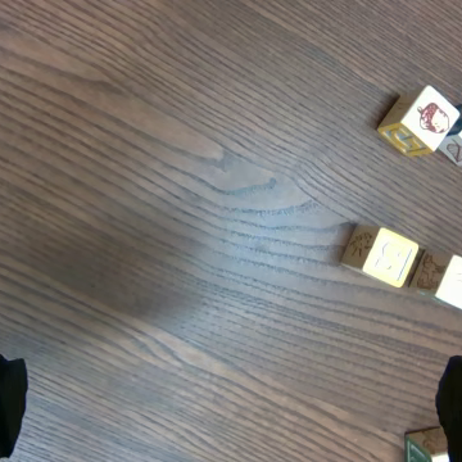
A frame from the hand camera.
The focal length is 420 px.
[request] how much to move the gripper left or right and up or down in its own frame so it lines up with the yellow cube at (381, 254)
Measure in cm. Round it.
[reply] 10 cm right, 5 cm down
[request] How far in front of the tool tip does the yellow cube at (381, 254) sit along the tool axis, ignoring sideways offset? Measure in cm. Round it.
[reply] Approx. 16 cm
